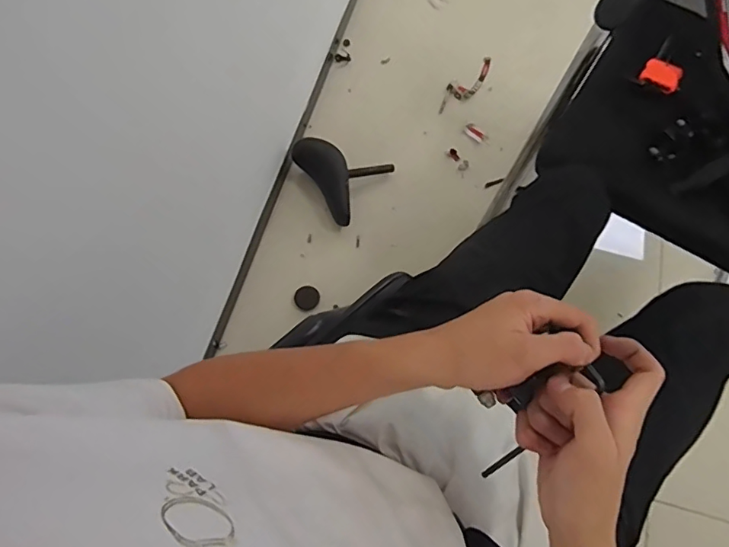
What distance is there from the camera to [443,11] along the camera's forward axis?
1.501m

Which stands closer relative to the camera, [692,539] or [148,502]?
[148,502]

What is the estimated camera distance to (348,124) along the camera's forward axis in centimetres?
132.7

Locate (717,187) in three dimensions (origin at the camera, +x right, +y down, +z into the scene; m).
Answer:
(0.497, -0.122, 0.725)

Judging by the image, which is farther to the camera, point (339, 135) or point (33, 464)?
point (339, 135)

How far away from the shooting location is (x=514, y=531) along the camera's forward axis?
44.5 cm

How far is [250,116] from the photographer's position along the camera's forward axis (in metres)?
1.054

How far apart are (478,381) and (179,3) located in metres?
0.726

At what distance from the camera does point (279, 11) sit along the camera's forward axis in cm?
97.0

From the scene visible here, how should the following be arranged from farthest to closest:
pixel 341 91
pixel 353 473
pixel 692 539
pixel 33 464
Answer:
pixel 341 91 > pixel 692 539 > pixel 353 473 > pixel 33 464

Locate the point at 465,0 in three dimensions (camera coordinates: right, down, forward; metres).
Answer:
(0.298, -0.804, 1.518)

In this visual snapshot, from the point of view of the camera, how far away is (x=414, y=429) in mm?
449

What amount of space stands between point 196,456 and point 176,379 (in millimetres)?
123

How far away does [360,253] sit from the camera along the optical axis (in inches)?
47.09

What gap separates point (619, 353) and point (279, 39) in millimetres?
887

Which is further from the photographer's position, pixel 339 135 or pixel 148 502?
pixel 339 135

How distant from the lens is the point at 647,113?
76.4 centimetres

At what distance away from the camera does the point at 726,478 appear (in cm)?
102.5

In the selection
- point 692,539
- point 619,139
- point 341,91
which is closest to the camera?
point 619,139

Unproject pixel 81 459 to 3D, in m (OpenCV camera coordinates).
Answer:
(-0.138, 0.090, 0.251)

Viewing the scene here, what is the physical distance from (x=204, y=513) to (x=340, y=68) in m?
1.301

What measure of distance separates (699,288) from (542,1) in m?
1.156

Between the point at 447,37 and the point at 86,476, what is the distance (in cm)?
147.6
